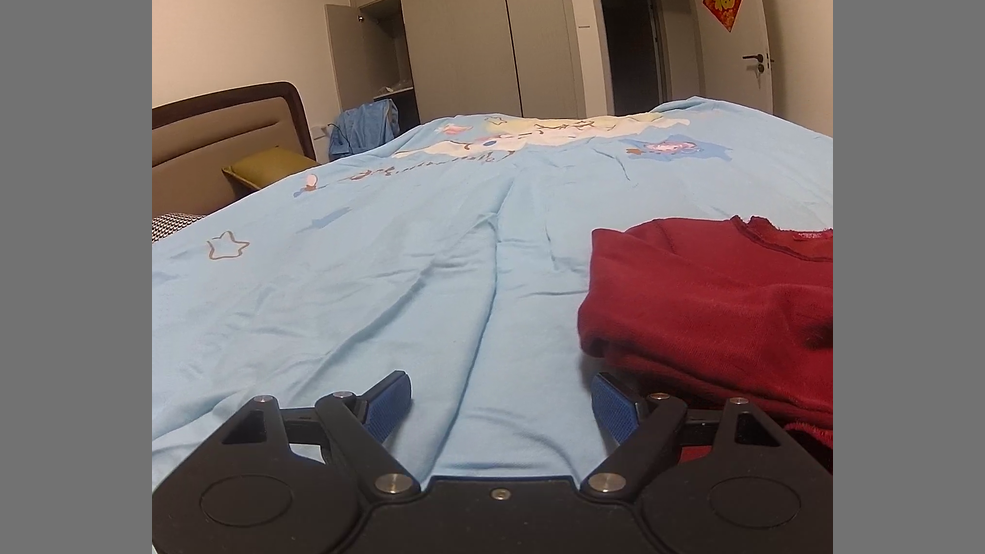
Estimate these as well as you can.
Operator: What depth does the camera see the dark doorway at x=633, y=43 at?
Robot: 339 centimetres
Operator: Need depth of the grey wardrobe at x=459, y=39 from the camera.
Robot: 237 centimetres
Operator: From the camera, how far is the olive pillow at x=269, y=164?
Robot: 137 centimetres
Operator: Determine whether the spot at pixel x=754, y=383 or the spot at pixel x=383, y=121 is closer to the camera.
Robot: the spot at pixel x=754, y=383
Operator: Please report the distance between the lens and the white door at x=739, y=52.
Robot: 160 centimetres
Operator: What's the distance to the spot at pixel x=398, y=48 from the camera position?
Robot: 301 centimetres
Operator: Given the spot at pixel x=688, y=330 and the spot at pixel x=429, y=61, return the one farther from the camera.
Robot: the spot at pixel x=429, y=61
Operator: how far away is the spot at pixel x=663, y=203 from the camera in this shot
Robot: 38 centimetres
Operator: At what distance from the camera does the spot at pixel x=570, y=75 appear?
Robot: 239 centimetres
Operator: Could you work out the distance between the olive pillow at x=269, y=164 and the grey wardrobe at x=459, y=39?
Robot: 182 centimetres
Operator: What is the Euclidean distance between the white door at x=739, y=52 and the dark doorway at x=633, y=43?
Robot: 219 centimetres
